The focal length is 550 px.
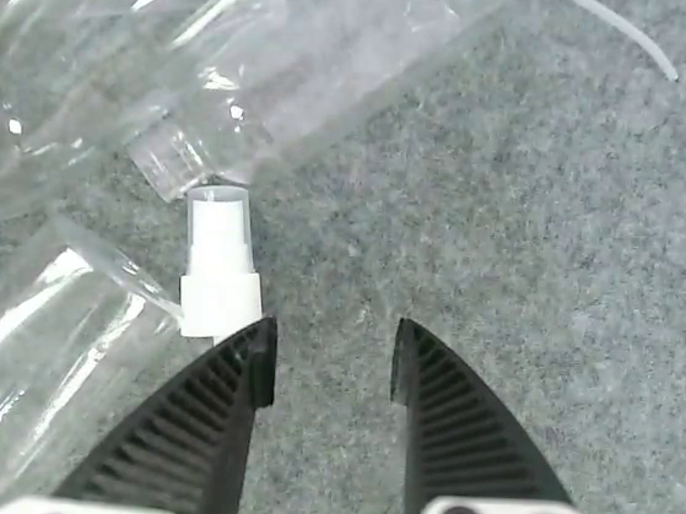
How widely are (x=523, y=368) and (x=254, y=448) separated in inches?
3.93

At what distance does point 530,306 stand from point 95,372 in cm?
14.9

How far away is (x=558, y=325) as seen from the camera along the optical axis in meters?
0.207

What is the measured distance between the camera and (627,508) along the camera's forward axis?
21.8cm

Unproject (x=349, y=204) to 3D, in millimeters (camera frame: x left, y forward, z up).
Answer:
(-2, 185, 18)

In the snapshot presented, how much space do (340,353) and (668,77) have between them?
0.161m

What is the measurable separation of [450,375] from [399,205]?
8.7 cm

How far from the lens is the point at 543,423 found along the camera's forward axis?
20.7 cm

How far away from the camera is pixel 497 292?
7.87 inches

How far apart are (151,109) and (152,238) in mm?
40

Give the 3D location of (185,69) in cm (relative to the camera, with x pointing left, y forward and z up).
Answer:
(4.9, 17.2, 5.9)

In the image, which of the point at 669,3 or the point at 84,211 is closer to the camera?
the point at 84,211

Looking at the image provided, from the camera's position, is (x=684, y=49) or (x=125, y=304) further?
(x=684, y=49)

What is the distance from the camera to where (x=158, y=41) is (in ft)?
0.557

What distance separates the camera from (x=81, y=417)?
0.170m

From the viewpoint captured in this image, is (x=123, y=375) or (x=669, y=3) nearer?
(x=123, y=375)

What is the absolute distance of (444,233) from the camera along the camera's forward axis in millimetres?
194

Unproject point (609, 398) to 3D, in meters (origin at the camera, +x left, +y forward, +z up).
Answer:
(-0.101, 0.213, -0.054)

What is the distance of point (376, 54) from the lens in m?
0.185

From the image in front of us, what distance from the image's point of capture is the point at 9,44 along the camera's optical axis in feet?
0.526

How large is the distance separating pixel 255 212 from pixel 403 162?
0.053m
